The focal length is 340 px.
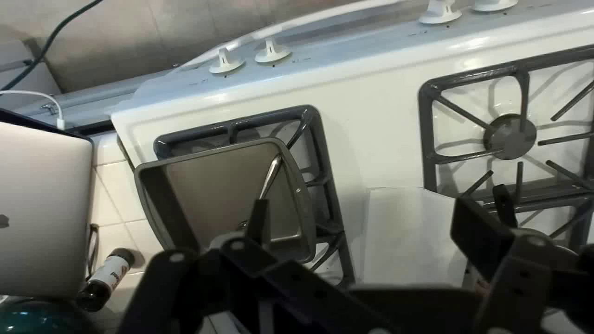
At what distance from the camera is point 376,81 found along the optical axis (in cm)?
48.2

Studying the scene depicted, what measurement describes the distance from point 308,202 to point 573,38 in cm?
41.0

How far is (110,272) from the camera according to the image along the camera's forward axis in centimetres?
61.5

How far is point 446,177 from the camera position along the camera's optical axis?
0.579 metres

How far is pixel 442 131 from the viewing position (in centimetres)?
53.3

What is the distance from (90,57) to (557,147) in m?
0.967

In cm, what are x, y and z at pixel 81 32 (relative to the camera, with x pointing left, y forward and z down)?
(49.4, 77.4, -31.0)

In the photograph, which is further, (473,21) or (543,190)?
(543,190)

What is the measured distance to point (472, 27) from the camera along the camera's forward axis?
46.5cm

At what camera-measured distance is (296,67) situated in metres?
0.494

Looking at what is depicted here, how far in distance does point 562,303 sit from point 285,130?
43.2cm

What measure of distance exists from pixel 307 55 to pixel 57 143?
1.349 feet

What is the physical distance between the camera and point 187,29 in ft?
2.495

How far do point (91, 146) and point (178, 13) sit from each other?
1.214ft

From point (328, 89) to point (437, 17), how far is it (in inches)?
7.44

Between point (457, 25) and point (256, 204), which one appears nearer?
point (256, 204)

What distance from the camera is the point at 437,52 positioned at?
45.8 centimetres

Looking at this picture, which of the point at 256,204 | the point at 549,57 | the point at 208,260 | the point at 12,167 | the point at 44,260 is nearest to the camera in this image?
the point at 208,260

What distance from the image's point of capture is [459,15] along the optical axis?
0.494 metres

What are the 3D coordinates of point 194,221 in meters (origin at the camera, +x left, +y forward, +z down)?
(0.175, 0.568, 0.087)

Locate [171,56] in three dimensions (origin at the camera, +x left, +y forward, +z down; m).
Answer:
(0.296, 0.790, -0.261)

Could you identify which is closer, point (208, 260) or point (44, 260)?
point (208, 260)

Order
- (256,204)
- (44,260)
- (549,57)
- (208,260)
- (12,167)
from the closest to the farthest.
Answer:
(208,260), (256,204), (549,57), (12,167), (44,260)
